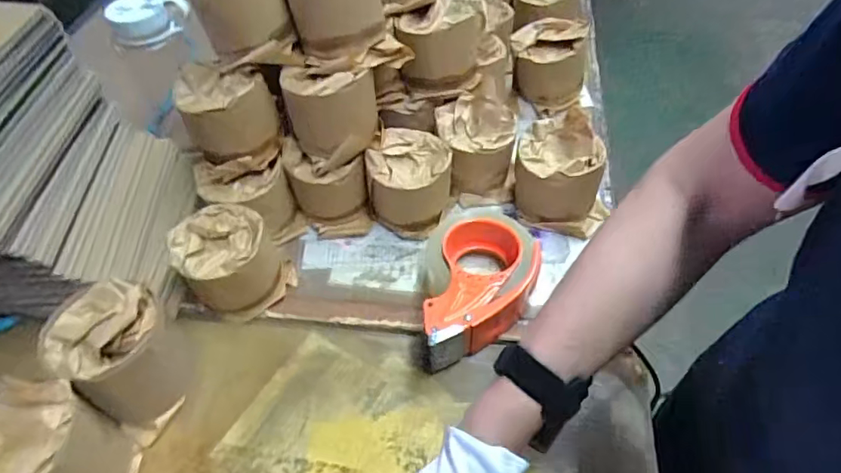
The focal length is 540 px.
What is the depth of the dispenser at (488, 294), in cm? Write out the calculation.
Opposite edges: (472, 209), (472, 355)
Physical span ≈ 14.8 cm
Span in the image = 355 - 209 = 146 px
Distance from the camera = focal length × physical span / span in the image = 540 × 14.8 / 146 = 54.7 cm
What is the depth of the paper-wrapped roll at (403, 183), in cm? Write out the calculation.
Opposite edges: (408, 128), (408, 237)
Physical span ≈ 12.5 cm
Span in the image = 237 - 128 = 109 px
Distance from the camera = focal length × physical span / span in the image = 540 × 12.5 / 109 = 61.9 cm
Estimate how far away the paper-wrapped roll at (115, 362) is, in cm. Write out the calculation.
Opposite edges: (59, 306), (181, 406)
Physical span ≈ 14.4 cm
Span in the image = √((181 - 59)² + (406 - 306)²) = 158 px
Distance from the camera = focal length × physical span / span in the image = 540 × 14.4 / 158 = 49.2 cm
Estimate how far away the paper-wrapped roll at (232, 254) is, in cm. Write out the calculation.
Opposite edges: (196, 210), (267, 309)
Physical span ≈ 12.7 cm
Span in the image = √((267 - 196)² + (309 - 210)²) = 122 px
Distance from the camera = focal length × physical span / span in the image = 540 × 12.7 / 122 = 56.2 cm
